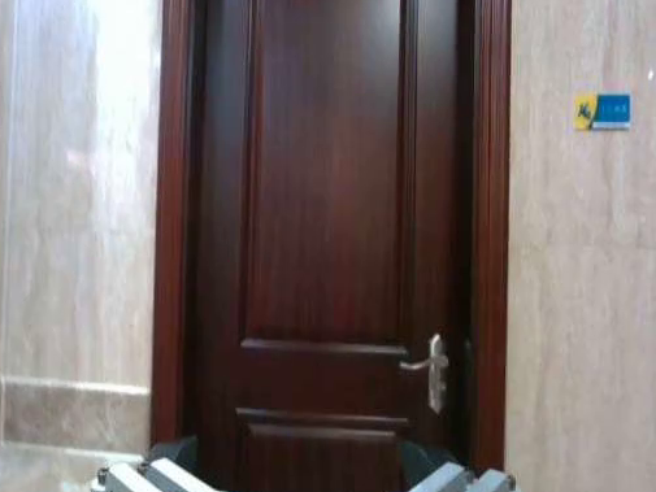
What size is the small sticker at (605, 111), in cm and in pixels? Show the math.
Real size ≈ 12.1 cm
Edge pixels: (576, 111), (630, 111)
Apparent size = 630 - 576 = 54 px
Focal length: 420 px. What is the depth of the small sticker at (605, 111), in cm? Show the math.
Depth = focal length · real size / apparent size = 420 · 12.1 / 54 = 94.1 cm
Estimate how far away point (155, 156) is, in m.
1.045
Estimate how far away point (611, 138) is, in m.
0.963
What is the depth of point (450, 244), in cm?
107.3
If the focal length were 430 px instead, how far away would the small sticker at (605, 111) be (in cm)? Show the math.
Depth = focal length · real size / apparent size = 430 · 12.1 / 54 = 96.4 cm
